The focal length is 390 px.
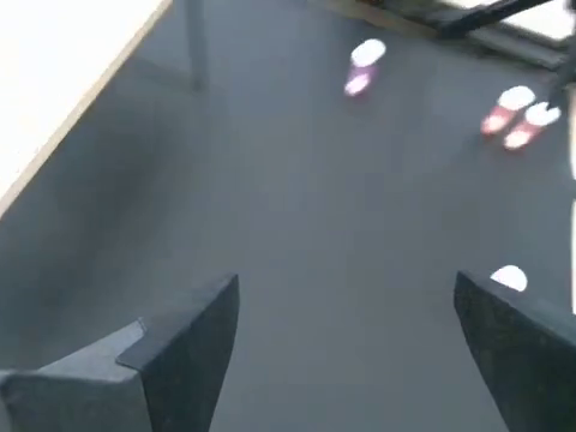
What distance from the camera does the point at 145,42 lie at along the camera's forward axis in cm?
51.7

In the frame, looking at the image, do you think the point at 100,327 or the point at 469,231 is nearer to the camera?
the point at 100,327

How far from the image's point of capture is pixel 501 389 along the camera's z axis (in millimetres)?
82

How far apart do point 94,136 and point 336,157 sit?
27.9 centimetres

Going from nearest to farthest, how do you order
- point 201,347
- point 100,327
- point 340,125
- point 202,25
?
point 201,347 → point 100,327 → point 340,125 → point 202,25

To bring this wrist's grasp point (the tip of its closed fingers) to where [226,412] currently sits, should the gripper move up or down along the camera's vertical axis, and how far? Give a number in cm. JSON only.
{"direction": "down", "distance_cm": 15.3}

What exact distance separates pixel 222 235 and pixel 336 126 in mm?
201

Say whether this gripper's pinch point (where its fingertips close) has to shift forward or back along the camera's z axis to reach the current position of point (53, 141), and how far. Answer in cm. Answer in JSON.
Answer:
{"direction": "forward", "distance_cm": 17.5}

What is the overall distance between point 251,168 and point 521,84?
16.87 inches

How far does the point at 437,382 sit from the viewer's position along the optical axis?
36.8 cm

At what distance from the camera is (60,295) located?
374 mm

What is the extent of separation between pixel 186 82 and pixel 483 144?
393 millimetres

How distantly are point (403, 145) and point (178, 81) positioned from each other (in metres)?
0.296

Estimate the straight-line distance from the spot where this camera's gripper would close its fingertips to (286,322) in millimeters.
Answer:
286

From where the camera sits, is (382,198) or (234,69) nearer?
(382,198)

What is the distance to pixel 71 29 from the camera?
1.066ft

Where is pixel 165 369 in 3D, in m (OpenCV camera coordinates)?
(-0.020, 0.026, 0.065)

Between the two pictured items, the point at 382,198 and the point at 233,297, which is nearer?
the point at 233,297

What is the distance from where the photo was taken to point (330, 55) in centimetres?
54.2

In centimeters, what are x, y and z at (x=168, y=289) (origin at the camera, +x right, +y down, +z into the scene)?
(-11.6, 7.2, 38.5)

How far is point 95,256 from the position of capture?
0.393 metres

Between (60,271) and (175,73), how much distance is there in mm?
272

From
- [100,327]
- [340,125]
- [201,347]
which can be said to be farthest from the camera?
[340,125]

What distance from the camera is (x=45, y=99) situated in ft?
0.961

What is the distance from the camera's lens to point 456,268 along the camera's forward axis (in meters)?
0.422

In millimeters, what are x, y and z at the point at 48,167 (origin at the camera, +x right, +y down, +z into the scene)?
(-256, -52, 429)

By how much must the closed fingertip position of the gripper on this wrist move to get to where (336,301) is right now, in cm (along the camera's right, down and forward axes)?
(3.4, 6.8, 28.6)
